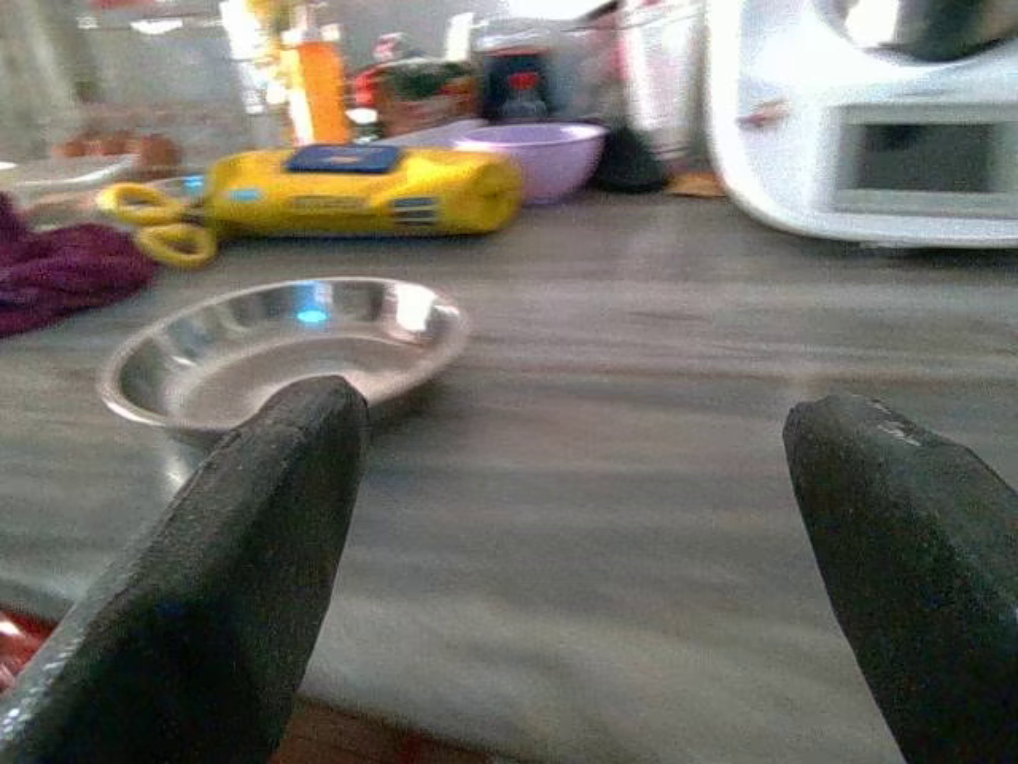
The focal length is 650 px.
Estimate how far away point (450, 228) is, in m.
0.508
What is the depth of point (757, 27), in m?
0.491
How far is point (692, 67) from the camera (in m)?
0.665
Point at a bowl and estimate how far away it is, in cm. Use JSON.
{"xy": [269, 349], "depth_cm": 33.0}
